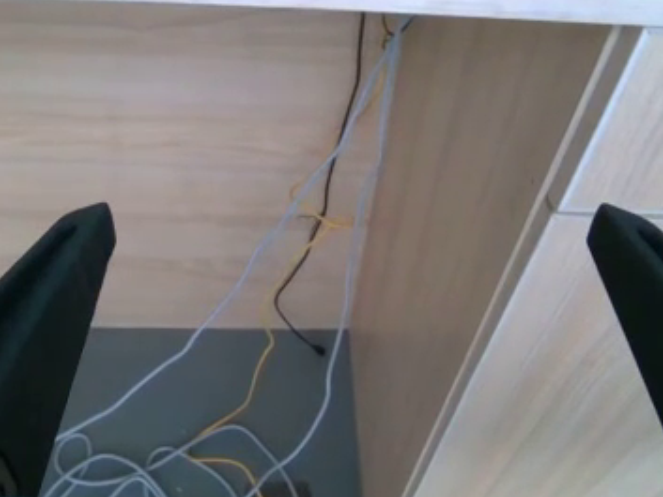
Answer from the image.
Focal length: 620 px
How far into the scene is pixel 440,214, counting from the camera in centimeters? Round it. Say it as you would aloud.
Sixty-six centimetres.
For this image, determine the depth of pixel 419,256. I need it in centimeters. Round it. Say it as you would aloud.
Seventy-five centimetres.
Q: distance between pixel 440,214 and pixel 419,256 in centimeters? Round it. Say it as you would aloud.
Ten centimetres.
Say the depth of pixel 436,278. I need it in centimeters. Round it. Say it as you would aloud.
Sixty-six centimetres.
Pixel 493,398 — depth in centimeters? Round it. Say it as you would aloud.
Fifty-six centimetres.
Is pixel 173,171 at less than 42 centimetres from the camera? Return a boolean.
False
